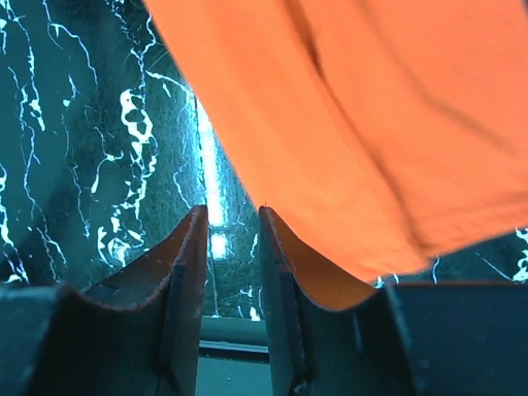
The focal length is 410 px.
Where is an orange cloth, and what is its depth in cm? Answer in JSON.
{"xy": [357, 52], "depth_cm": 26.5}
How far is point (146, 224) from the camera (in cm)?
34.6
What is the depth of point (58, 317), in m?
0.035
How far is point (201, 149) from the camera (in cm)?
31.5
